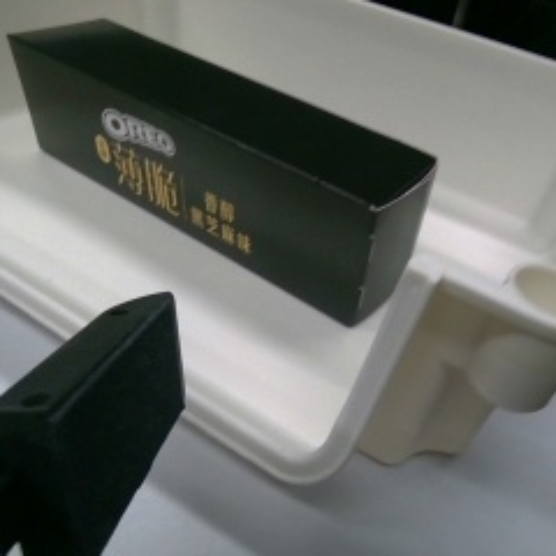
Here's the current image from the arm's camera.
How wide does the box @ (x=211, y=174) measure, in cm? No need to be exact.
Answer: 7 cm.
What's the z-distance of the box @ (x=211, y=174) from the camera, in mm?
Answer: 186 mm.
